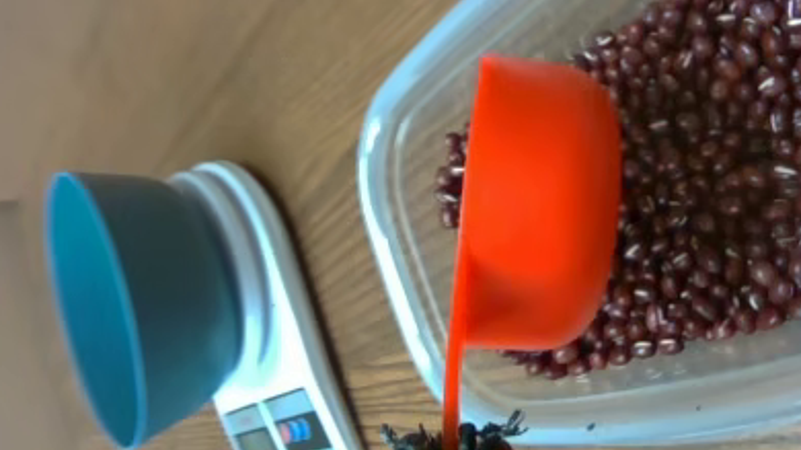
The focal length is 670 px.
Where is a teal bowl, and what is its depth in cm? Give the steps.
Location: (138, 261)
Opposite edges: (111, 176), (180, 417)
Size in the image = sqrt((180 - 111)^2 + (417 - 176)^2) = 251 px
Real size ≈ 13.7 cm
Distance from the camera = focal length * real size / size in the image = 670 * 13.7 / 251 = 36.6 cm
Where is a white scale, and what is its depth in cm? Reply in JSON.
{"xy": [288, 426], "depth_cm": 41.3}
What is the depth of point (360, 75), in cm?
33.3
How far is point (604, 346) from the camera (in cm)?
19.5
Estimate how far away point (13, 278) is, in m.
1.018
